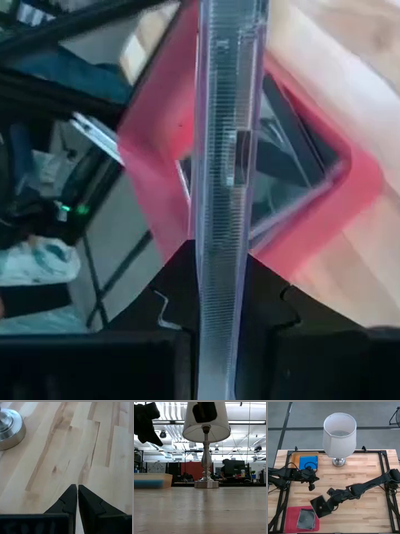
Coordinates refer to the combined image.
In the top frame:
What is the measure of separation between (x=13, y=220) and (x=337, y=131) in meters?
0.49

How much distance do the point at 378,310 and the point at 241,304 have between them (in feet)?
0.74

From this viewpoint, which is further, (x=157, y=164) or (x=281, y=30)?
(x=157, y=164)

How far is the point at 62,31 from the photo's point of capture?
0.36m

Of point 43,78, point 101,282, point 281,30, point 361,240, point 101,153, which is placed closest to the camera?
point 361,240

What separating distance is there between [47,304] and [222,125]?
2595 mm

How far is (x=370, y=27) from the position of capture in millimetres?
286

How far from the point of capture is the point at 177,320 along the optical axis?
6.1cm

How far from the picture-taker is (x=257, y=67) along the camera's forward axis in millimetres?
62

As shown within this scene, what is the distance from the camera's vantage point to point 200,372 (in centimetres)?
7.6

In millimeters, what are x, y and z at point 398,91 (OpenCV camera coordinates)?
(142, -78, 265)

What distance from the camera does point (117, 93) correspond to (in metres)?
0.48

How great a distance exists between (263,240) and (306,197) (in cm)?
5.2

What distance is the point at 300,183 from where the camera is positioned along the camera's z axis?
30.5 centimetres

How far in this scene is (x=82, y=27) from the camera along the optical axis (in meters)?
0.36

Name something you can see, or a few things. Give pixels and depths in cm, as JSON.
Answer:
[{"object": "pink tray", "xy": [159, 144], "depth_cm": 45.9}]

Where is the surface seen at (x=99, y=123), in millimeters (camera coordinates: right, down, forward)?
(-129, -97, 454)
